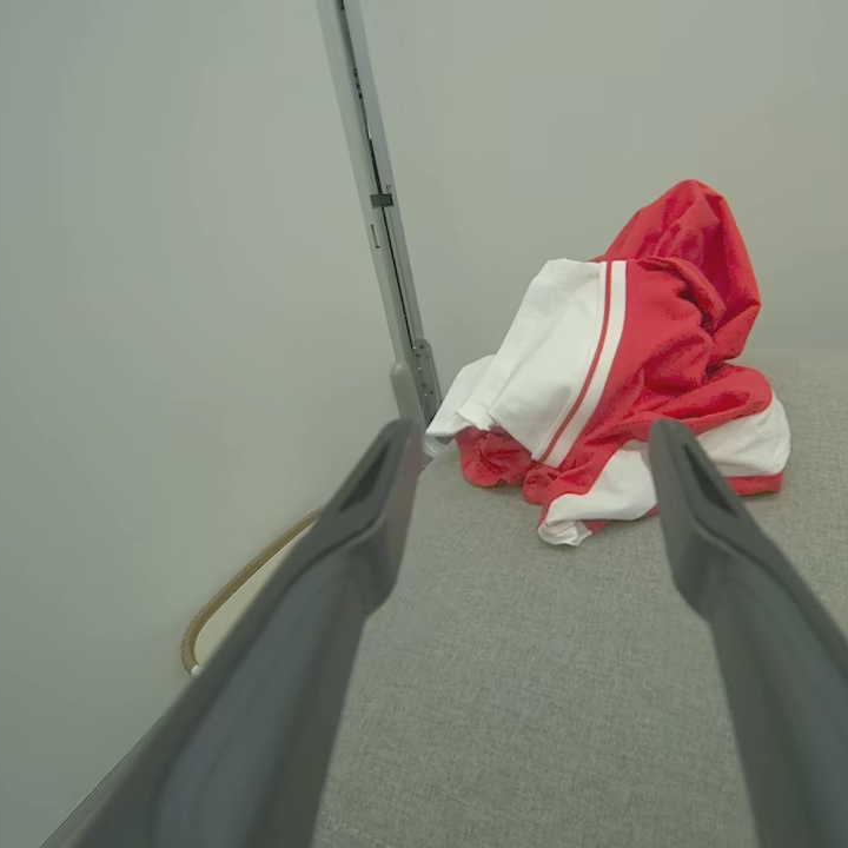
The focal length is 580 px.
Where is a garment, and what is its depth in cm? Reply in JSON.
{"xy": [633, 322], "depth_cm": 36.5}
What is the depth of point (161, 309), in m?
0.55
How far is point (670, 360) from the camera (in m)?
0.36
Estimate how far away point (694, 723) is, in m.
0.23
